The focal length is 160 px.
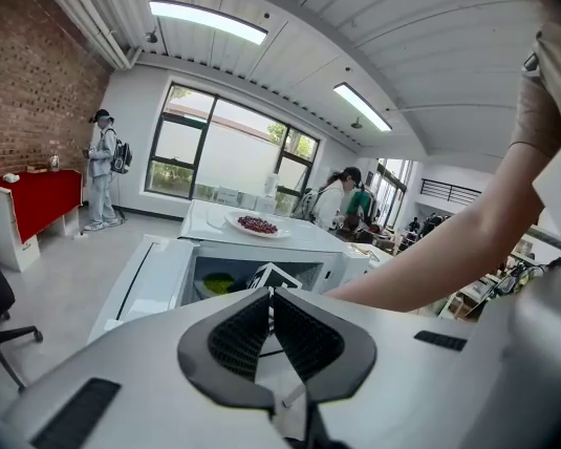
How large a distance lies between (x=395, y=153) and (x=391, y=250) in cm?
283.7

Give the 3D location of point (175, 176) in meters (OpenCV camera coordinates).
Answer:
(-2.106, -0.938, 2.715)

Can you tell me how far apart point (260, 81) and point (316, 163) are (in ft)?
7.519

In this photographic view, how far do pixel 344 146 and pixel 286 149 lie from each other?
1627mm

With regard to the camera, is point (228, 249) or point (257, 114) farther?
point (257, 114)

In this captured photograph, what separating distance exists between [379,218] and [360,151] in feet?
8.335

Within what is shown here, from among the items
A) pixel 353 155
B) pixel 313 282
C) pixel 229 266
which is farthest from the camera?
pixel 353 155

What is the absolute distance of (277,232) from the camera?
36.8 cm

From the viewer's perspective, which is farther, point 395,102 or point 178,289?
point 395,102

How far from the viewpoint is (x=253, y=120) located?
116.44 inches

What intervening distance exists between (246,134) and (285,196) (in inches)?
70.38

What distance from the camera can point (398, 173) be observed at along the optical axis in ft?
16.369

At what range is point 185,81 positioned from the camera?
6.519 feet

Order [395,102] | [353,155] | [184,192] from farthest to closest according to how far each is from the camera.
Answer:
[353,155] → [184,192] → [395,102]

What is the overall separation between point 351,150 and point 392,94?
2.538m

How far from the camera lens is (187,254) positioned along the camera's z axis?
188 millimetres

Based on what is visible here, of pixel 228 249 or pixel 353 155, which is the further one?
pixel 353 155

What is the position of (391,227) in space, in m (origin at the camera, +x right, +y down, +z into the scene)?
(4.302, 0.161, 5.513)

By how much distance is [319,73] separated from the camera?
172.0 cm

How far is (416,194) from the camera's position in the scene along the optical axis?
5.092 m

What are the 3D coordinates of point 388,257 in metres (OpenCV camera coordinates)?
(1.272, 0.405, 1.683)

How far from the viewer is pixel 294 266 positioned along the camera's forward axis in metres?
0.483

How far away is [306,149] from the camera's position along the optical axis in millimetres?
3739
